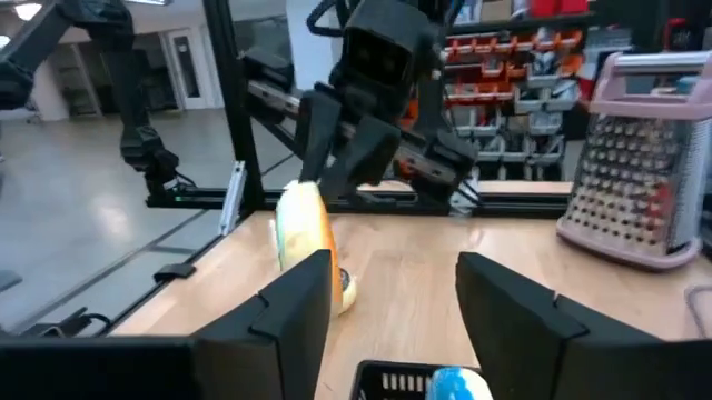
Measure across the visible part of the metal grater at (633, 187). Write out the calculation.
Actual span ≈ 25.5 cm
Opposite edges: (626, 262), (646, 54)
Apparent span = √((646 - 626)² + (262 - 54)²) = 209 px
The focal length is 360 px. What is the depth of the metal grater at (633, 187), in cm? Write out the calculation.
Distance = focal length × actual span / apparent span = 360 × 25.5 / 209 = 43.9 cm
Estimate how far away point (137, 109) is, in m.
0.732
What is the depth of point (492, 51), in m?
2.007
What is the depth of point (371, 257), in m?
0.544
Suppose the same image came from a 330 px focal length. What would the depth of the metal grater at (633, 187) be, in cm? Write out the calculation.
Distance = focal length × actual span / apparent span = 330 × 25.5 / 209 = 40.3 cm
